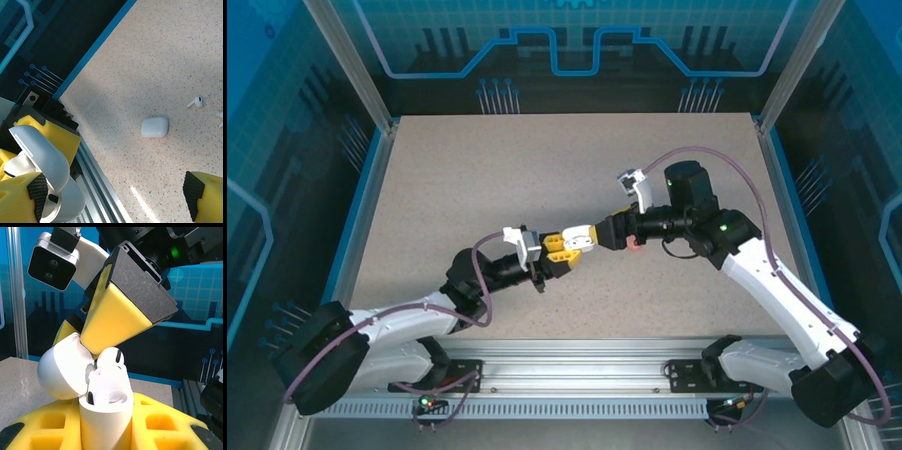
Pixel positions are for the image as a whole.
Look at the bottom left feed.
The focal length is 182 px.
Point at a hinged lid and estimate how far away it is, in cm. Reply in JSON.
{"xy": [60, 373], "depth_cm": 6.1}
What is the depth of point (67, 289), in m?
0.746
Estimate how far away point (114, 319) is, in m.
0.103
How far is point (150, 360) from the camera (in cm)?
70.9
